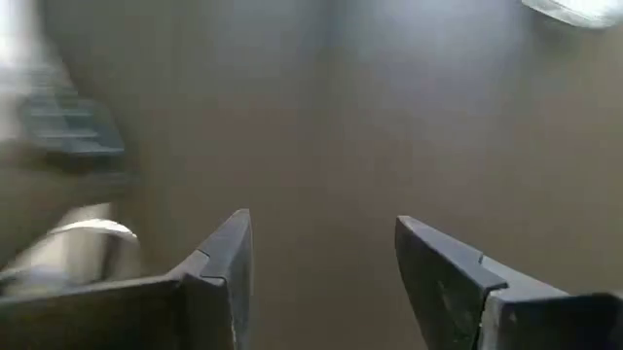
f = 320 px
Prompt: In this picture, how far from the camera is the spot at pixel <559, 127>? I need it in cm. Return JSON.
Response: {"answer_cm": 19.4}

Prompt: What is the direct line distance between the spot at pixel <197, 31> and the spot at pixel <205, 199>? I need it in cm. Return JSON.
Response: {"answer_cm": 13.5}

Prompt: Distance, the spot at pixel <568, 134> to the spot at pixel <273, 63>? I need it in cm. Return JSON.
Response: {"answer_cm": 19.9}

